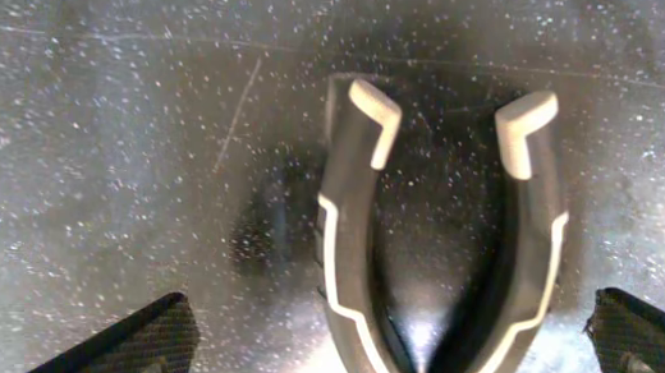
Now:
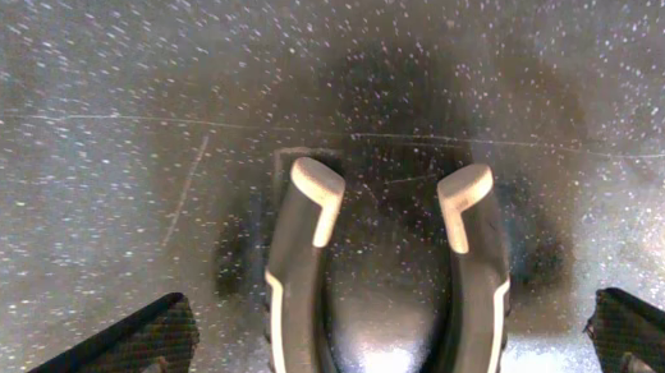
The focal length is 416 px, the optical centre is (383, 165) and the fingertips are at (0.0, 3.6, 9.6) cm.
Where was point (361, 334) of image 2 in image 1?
[407, 268]
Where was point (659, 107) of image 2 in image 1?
out of view
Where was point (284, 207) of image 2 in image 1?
[342, 128]
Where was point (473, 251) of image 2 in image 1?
[535, 176]
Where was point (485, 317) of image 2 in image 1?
[542, 248]
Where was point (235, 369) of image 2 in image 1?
[282, 300]
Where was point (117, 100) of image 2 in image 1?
[170, 19]
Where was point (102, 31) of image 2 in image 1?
out of view
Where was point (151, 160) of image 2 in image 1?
[203, 83]
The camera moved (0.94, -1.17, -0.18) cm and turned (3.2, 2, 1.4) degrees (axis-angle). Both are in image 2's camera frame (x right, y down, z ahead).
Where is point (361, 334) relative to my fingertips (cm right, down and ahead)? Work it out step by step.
In image 1: (407, 268)
Lens distortion: small
Without the rotation = (407, 268) rotated by (-3.2, -2, -1.4) degrees = (396, 292)
Disparity in y = 292 − 334 = -42 px
Pixels from centre = 292 − 165 = 127 px
Depth = (focal length × move down − pixels from centre × move ahead) / disparity = (416 × (-1.17) − 127 × (-0.18)) / (-42) = (-486.72 − (-22.86)) / (-42) = -463.86 / (-42) = 11.0 cm
Right of the camera = (x − centre x) × depth / focal length = (361 − 383) × 11.0 / 416 = -0.6 cm
Down from the camera = (y − centre y) × depth / focal length = (334 − 165) × 11.0 / 416 = 4.5 cm
From the fingertips = (right, down, depth) − fingertips = (-0.6, 4.5, 11.0) − (0.0, 3.6, 9.6) = (-0.6, 0.9, 1.4) cm
Between the fingers? maybe
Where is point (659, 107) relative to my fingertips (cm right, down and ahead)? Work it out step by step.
In image 1: out of view, so can't triangulate
Depth ≈ 10.1 cm
Right of the camera = (x − centre x) × depth / focal length = (659 − 383) × 10.1 / 416 = 6.7 cm
Down from the camera = (y − centre y) × depth / focal length = (107 − 165) × 10.1 / 416 = -1.4 cm
From the fingertips = (right, down, depth) − fingertips = (6.7, -1.4, 10.1) − (0.0, 3.6, 9.6) = (6.7, -5.0, 0.5) cm
Between the fingers? no
